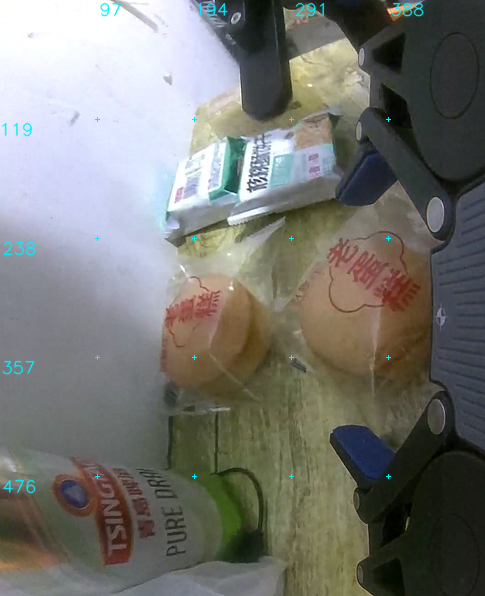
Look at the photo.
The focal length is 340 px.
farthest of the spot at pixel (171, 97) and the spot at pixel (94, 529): The spot at pixel (171, 97)
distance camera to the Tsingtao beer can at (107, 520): 9.6 cm
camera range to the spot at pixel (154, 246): 27.7 cm
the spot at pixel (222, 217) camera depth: 27.9 cm
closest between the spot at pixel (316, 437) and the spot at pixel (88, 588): The spot at pixel (88, 588)
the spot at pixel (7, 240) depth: 15.8 cm
